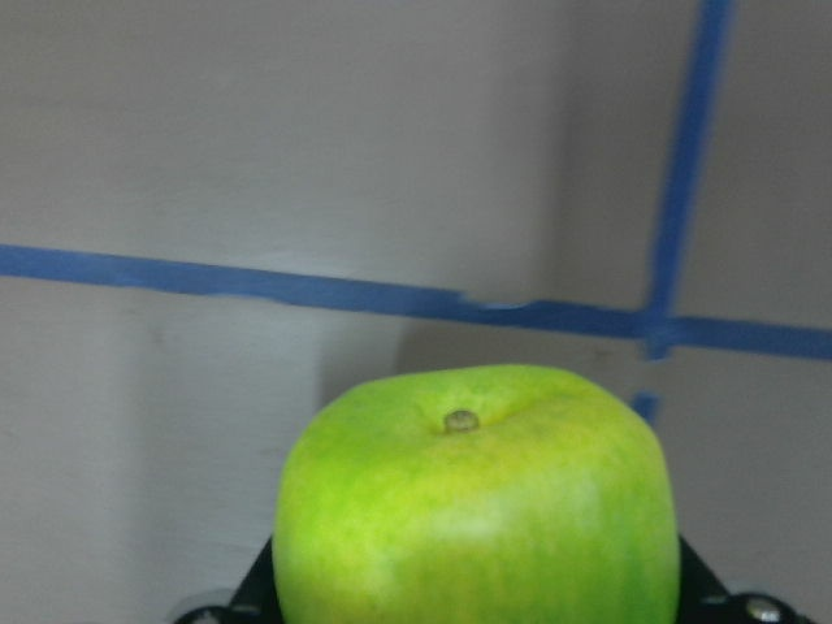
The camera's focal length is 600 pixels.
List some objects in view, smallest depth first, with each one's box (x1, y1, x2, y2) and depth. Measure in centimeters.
- blue tape: [644, 0, 733, 359], 18.4 cm
- blue tape: [0, 244, 640, 339], 19.2 cm
- blue tape: [675, 317, 832, 360], 19.6 cm
- blue tape: [630, 390, 660, 426], 19.9 cm

